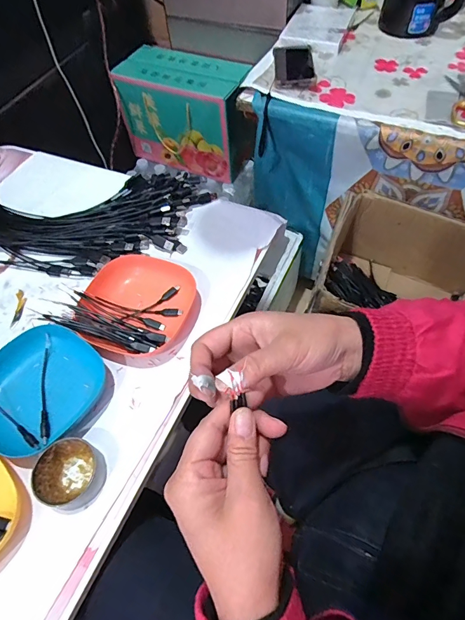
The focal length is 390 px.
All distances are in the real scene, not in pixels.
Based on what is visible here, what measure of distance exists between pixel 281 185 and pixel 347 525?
2.316 feet

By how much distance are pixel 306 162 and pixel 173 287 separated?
1.488 feet

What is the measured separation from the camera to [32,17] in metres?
0.734

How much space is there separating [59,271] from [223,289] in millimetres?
240

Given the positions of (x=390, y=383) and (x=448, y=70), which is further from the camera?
(x=448, y=70)

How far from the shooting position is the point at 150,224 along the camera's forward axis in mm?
568

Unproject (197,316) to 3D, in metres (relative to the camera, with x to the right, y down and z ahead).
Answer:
(-0.045, 0.008, 0.502)

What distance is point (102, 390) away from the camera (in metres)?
0.441

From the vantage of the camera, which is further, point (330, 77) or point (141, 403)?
point (330, 77)

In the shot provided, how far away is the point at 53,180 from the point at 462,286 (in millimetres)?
837

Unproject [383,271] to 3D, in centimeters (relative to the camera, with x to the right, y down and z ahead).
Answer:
(34.6, -8.9, 87.8)

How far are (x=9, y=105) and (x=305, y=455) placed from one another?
833mm

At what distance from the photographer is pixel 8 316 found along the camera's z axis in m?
0.524

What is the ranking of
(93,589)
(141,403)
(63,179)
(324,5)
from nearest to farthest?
(93,589) < (141,403) < (63,179) < (324,5)

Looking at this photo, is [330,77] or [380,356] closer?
[380,356]

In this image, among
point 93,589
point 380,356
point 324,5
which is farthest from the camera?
point 324,5

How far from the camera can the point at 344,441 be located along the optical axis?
450 mm

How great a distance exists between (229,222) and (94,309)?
0.785 feet

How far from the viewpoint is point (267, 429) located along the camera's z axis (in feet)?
0.886

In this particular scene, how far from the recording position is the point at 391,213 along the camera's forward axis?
76.8 centimetres

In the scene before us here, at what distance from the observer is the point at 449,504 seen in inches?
9.57

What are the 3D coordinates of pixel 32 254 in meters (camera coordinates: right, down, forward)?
(-0.294, -0.082, 0.574)

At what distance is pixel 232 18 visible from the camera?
0.891 metres
